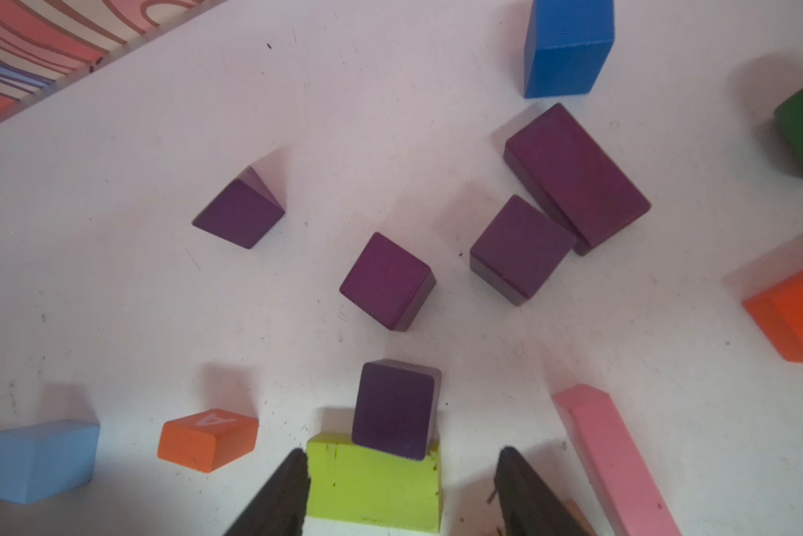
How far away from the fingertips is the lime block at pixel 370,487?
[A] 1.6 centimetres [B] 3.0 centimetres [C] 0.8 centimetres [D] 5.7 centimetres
D

